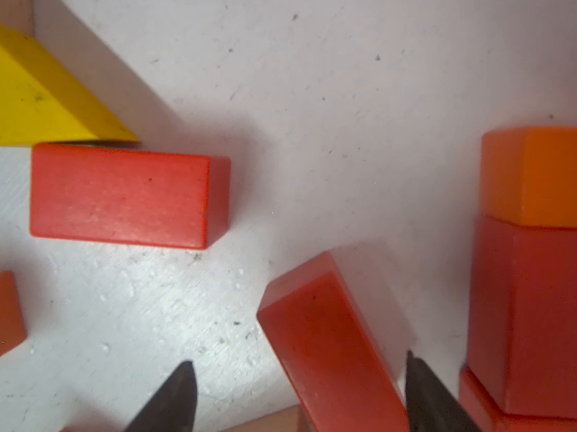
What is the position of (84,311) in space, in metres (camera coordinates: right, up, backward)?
(-0.084, -0.036, -0.154)

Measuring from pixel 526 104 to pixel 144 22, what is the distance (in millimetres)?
153

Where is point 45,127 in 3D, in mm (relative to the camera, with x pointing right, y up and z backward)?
(-79, 28, -116)

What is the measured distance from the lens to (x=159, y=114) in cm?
13.9

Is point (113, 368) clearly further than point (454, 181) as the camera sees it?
Yes

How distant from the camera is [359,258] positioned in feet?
0.465

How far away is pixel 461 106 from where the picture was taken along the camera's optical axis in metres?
0.130

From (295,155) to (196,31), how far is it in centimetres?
6.0

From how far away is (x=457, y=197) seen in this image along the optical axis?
0.441 feet

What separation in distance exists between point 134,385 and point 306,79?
0.453ft

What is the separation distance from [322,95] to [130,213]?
79 mm

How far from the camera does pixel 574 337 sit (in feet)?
0.359

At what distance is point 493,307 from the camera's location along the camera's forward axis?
0.121 metres

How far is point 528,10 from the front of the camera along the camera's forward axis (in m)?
0.123

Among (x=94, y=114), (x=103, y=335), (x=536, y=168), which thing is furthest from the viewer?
(x=103, y=335)

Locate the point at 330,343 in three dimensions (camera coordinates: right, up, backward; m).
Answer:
(0.014, -0.038, -0.117)

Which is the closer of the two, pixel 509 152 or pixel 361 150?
pixel 509 152

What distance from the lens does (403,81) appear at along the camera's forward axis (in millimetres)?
130

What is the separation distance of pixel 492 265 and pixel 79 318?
0.164 metres

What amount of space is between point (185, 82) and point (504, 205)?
0.410ft

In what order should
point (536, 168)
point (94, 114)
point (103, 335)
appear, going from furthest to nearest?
point (103, 335) → point (94, 114) → point (536, 168)

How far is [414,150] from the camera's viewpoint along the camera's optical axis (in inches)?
5.25
